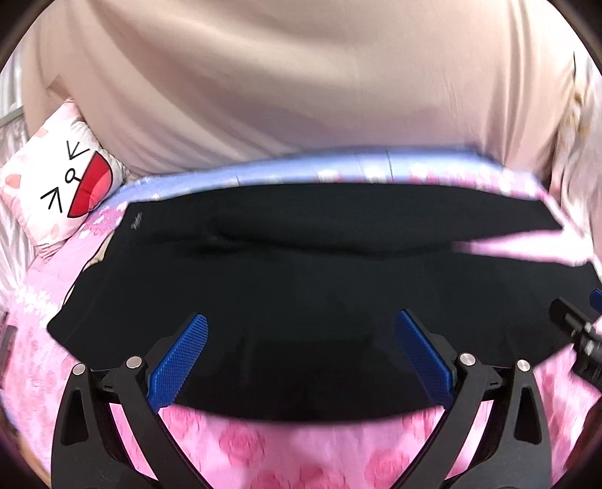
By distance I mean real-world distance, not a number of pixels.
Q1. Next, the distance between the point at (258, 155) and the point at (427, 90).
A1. 36.1 cm

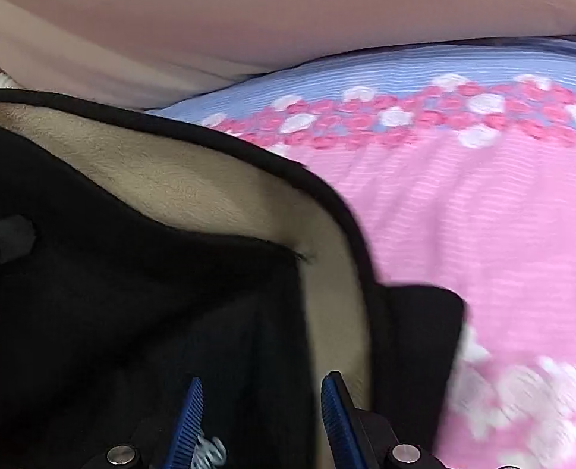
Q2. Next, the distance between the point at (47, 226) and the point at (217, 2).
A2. 34.1 cm

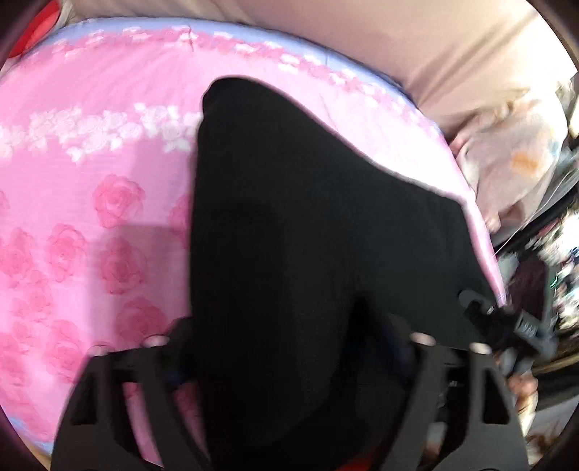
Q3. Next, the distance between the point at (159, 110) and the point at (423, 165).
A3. 40.6 cm

